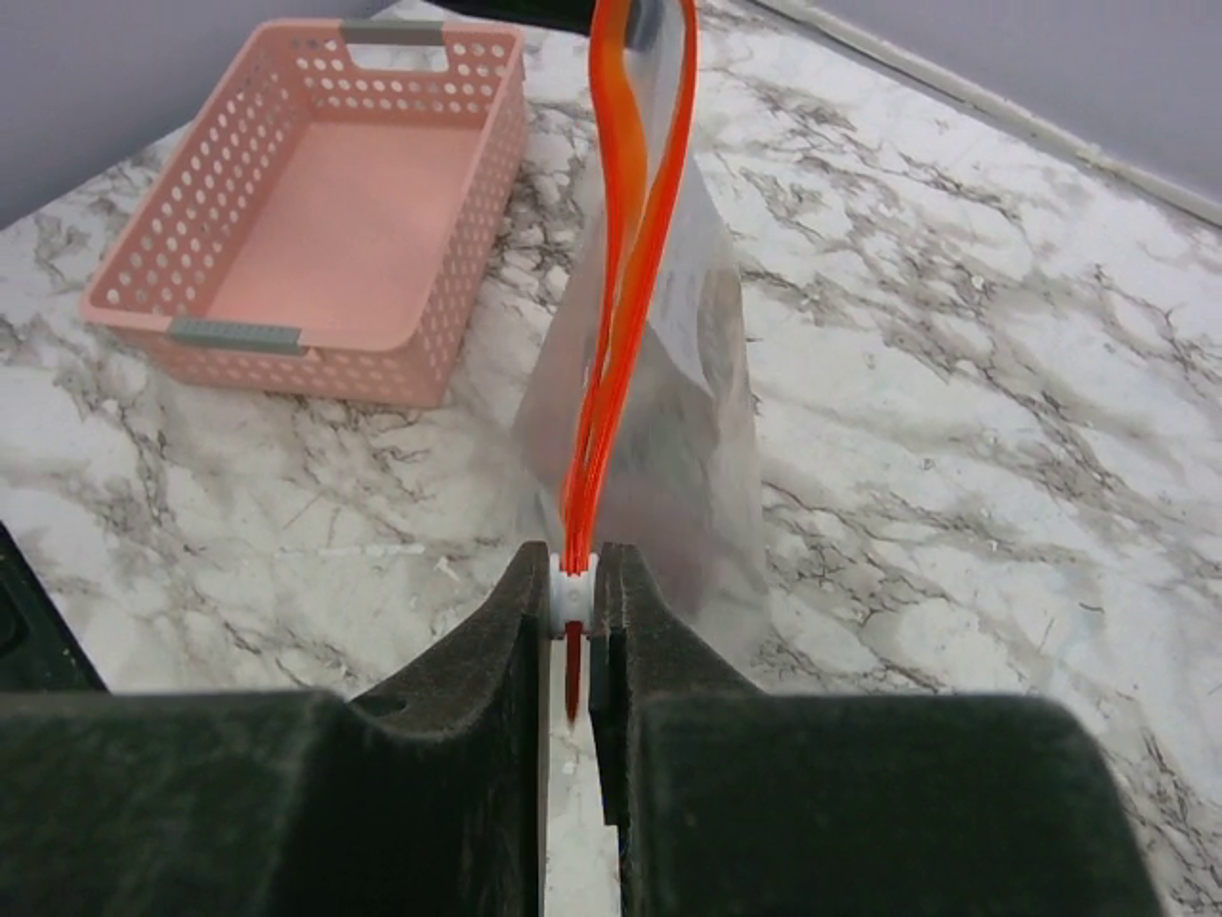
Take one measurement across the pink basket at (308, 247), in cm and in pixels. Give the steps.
True size ≈ 21.7 cm
Edge pixels: (178, 149), (489, 250)
Size in pixels = √((489 - 178)² + (250 - 149)²) = 327 px
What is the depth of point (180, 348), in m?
0.453
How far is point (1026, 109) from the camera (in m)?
0.590
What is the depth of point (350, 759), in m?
0.032
